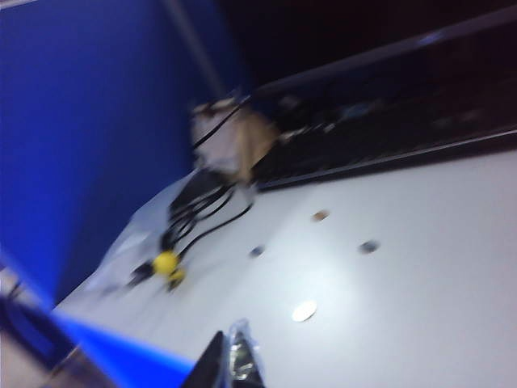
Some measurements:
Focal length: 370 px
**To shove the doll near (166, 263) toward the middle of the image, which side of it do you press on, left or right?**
Left.

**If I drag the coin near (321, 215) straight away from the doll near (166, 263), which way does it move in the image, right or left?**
Right.

